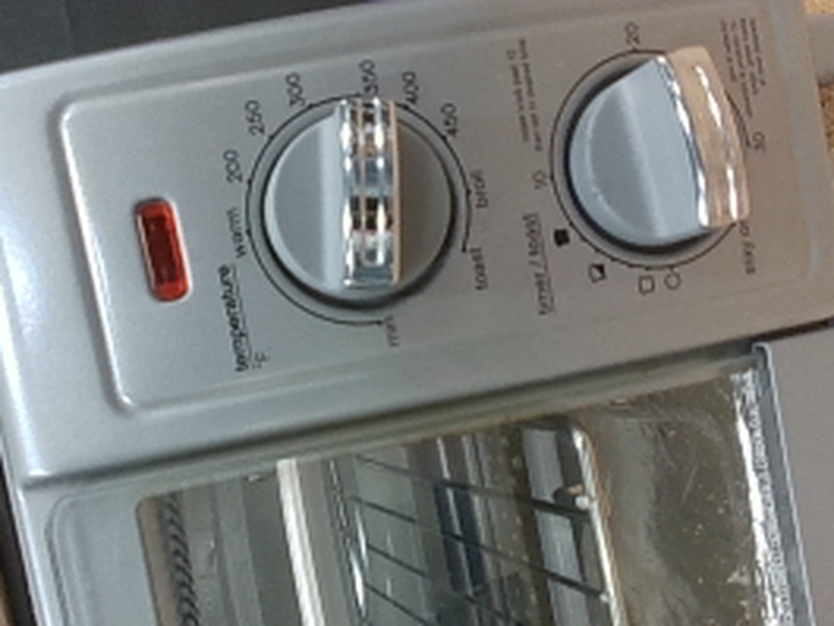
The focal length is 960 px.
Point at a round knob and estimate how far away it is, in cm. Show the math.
Location: (656, 168)
Opposite edges: (624, 77), (687, 241)
Size in the image = sqrt((687 - 624)^2 + (241 - 77)^2) = 176 px
Actual size: about 3.4 cm
Depth = focal length * actual size / size in the image = 960 * 3.4 / 176 = 18.5 cm
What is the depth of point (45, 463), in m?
0.187
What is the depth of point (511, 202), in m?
0.190
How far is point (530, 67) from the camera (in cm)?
19.0
